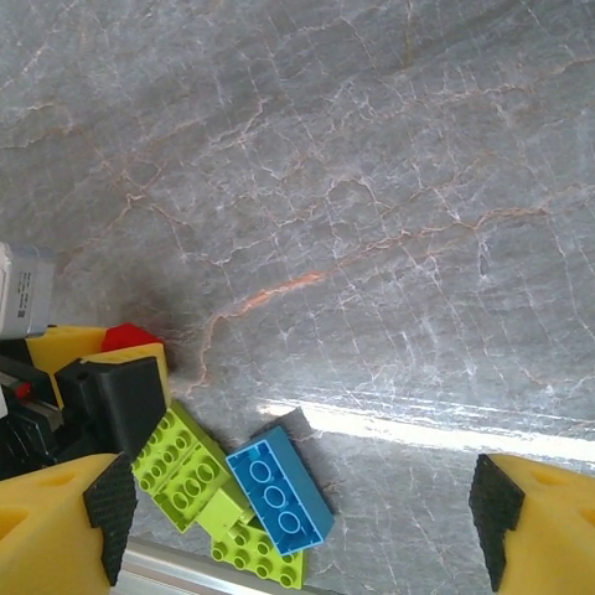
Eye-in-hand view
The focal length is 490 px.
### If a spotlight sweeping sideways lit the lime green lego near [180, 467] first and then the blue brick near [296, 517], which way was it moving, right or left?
right

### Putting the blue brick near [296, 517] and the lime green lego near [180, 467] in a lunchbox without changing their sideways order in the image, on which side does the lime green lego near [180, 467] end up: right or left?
left

